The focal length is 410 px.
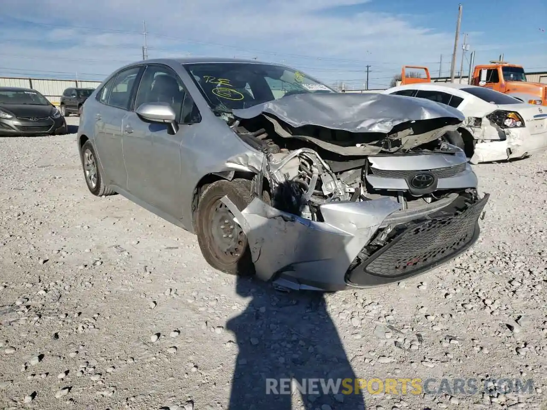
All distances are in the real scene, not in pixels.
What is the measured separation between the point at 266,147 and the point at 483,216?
6.37ft

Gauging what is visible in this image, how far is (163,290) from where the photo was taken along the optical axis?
10.3 feet

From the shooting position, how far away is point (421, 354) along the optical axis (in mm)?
2410

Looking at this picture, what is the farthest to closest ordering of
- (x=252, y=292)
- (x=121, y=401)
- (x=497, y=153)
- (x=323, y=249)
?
(x=497, y=153) > (x=252, y=292) > (x=323, y=249) > (x=121, y=401)

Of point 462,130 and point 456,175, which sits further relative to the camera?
point 462,130

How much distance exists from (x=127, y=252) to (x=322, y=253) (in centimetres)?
209

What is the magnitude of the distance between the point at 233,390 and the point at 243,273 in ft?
3.65

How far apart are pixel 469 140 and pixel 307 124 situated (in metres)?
2.07

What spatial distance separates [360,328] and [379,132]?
51.8 inches

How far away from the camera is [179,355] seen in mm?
2396

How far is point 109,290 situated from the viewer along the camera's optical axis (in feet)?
10.3

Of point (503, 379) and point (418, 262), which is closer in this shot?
point (503, 379)

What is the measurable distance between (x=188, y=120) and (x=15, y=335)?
6.44 feet

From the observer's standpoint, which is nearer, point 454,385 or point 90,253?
point 454,385

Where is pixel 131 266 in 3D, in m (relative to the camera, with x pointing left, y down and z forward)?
(1.21, 0.52, 3.55)

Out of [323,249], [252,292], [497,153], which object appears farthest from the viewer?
[497,153]

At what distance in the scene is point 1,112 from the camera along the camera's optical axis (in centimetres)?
1153

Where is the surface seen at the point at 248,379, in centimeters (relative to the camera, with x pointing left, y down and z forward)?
(13, 93, 220)

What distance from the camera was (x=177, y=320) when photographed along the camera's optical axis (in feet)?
9.02

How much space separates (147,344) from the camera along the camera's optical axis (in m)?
2.49

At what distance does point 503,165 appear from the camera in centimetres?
756

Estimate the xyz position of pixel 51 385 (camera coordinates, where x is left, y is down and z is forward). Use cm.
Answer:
(115, 94, 215)

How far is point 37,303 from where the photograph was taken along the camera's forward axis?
9.69 ft
